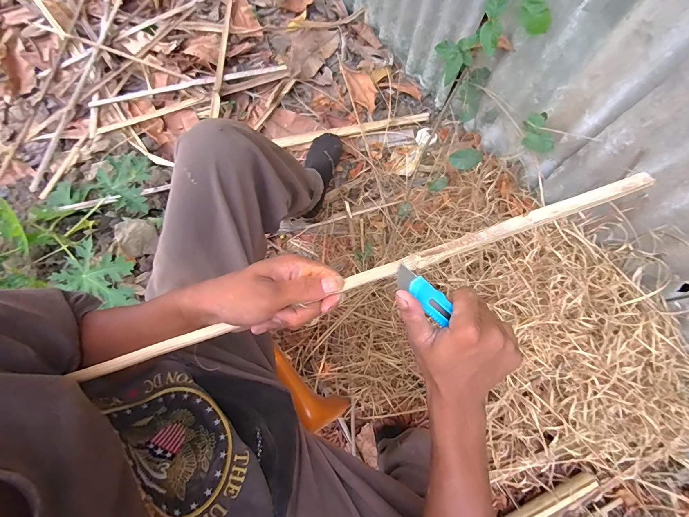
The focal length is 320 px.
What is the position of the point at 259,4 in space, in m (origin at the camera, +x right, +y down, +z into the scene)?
(-0.298, -0.889, 1.117)

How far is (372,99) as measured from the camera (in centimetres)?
94.9

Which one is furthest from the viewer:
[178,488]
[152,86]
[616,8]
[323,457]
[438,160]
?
[152,86]

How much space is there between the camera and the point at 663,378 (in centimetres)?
57.8

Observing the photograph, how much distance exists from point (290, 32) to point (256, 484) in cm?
124.1

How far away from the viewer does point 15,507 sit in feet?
0.56

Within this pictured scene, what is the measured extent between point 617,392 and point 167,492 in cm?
72.1

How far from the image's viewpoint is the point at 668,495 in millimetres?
648

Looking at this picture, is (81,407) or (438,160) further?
(438,160)

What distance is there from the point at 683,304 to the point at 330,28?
1186 mm

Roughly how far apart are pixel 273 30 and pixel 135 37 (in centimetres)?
44.9

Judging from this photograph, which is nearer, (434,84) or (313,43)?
(434,84)

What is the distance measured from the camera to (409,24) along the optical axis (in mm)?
890

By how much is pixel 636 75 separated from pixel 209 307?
0.76 meters

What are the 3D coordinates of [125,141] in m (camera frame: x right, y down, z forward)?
(-0.631, -0.336, 0.920)

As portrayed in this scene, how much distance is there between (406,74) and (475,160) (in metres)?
0.44

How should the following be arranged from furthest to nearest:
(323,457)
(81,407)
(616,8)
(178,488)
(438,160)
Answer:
(438,160)
(616,8)
(323,457)
(178,488)
(81,407)

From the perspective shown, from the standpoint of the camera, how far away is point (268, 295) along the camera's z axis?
0.26 metres

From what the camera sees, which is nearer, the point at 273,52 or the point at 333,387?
the point at 333,387

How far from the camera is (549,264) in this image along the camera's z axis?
65.1 cm

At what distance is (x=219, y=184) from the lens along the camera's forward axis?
410 millimetres

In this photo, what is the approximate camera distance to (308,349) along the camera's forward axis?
73.3 centimetres

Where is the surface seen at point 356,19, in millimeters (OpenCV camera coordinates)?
(39, -771, 1028)
